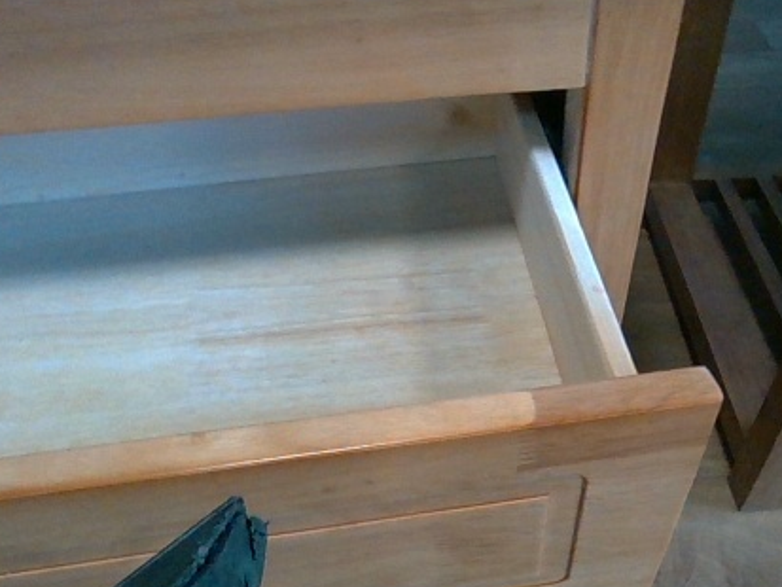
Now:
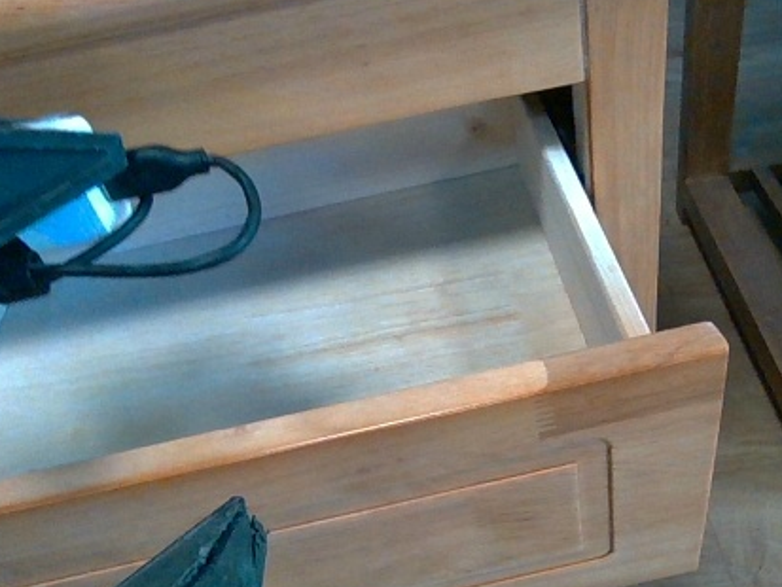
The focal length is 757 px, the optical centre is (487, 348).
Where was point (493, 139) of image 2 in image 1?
[473, 127]
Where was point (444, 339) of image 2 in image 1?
[406, 336]
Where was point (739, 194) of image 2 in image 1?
[699, 203]
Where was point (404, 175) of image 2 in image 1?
[376, 153]
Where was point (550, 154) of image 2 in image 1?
[537, 156]
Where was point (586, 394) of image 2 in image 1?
[572, 432]
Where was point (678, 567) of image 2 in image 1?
out of view
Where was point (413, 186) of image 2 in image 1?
[384, 166]
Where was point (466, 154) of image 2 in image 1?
[443, 139]
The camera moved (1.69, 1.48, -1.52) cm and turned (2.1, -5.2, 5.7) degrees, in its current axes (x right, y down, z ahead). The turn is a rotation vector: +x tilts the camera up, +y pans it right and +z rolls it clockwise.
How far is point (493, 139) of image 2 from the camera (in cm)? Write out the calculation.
Match in image 1: (473, 127)
Lens distortion: small
With the camera's turn undone = (473, 127) rotated by (-2.1, 5.2, -5.7) degrees = (521, 156)
Parallax in x = 521 − 493 = 28 px
Pixels from centre = 521 − 487 = 34 px
Depth = (focal length × move right − pixels from centre × move ahead) / parallax = (757 × 1.69 − 34 × (-1.52)) / 28 = (1279.33 − (-51.68)) / 28 = 1331.01 / 28 = 47.5 cm
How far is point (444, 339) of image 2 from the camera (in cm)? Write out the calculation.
Match in image 1: (406, 336)
Lens distortion: small
With the camera's turn undone = (406, 336) rotated by (-2.1, 5.2, -5.7) degrees = (475, 368)
Parallax in x = 475 − 444 = 31 px
Pixels from centre = 475 − 487 = -12 px
Depth = (focal length × move right − pixels from centre × move ahead) / parallax = (757 × 1.69 − (-12) × (-1.52)) / 31 = (1279.33 − 18.24) / 31 = 1261.09 / 31 = 40.7 cm
